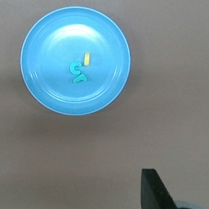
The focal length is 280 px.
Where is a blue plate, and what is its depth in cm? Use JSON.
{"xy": [53, 84], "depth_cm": 52.5}
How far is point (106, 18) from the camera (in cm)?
49.1
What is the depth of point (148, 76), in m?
0.53
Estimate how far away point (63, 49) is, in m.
0.52
